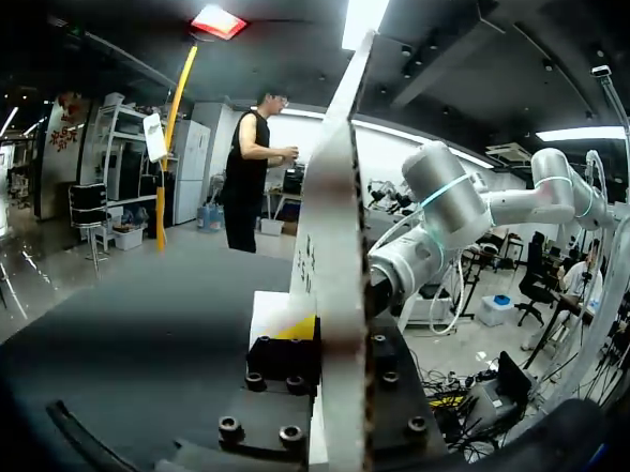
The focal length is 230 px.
<question>Guess how far the spot at pixel (492, 337) is from the lens. A rough figure will do.</question>
<answer>1.5 meters</answer>
<question>Guess how far the spot at pixel (430, 231) is from the lens. A rough figure will do.</question>
<answer>0.4 meters</answer>
<question>Guess how far the spot at pixel (434, 90) is from the lens. A rough figure will do.</question>
<answer>3.1 meters</answer>
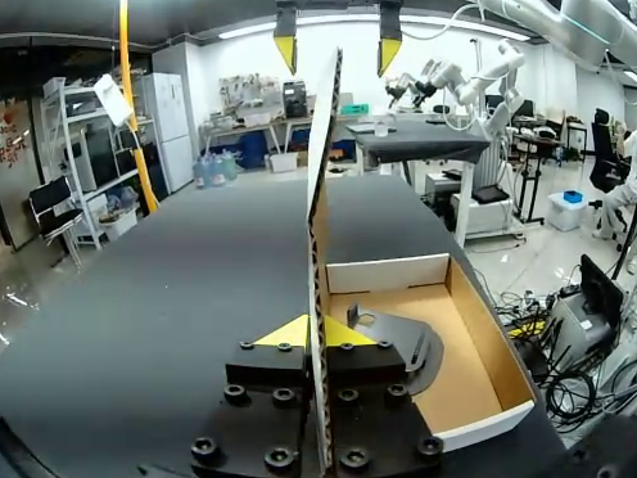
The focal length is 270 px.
<question>Guess how far the tray at pixel (482, 368) is from the lens. A rough figure will do.</question>
<answer>0.2 meters</answer>
<question>Guess how far the spot at pixel (245, 148) is from the lens. A rough figure will do.</question>
<answer>4.3 meters</answer>
<question>Guess how far the spot at pixel (260, 17) is from the lens. A rough figure will do.</question>
<answer>3.4 meters</answer>
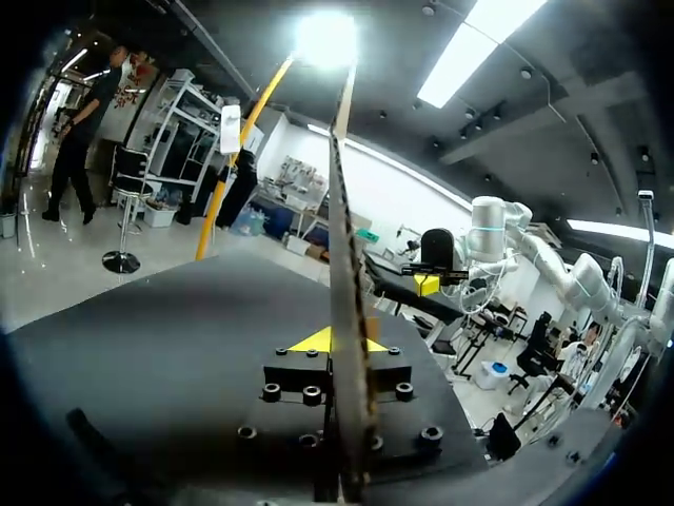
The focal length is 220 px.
<question>Guess how far the spot at pixel (457, 176) is from the lens. A rough figure will do.</question>
<answer>4.3 meters</answer>
<question>Guess how far the spot at pixel (425, 71) is from the lens. A rough figure will do.</question>
<answer>2.0 meters</answer>
<question>Guess how far the spot at pixel (228, 83) is from the lens. A rough figure will do.</question>
<answer>3.3 meters</answer>
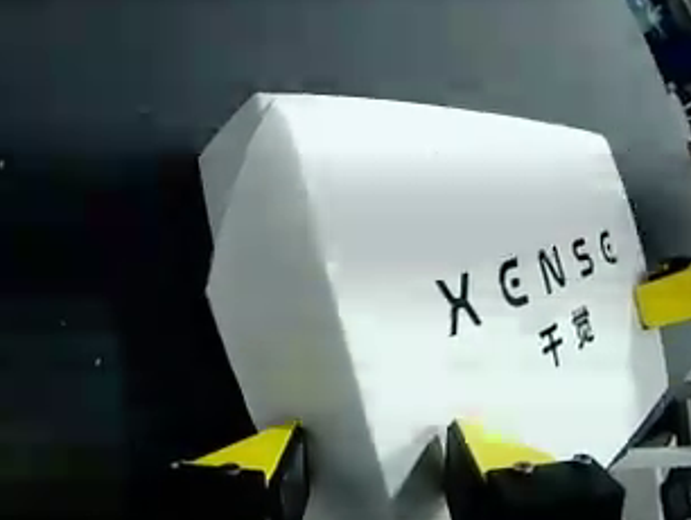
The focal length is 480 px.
<question>Guess how far the spot at pixel (7, 367) is from the lens. A rough figure will do.</question>
<answer>0.1 meters</answer>
<question>Guess how far the spot at pixel (635, 507) is from the lens. A rough figure will do.</question>
<answer>1.3 meters</answer>
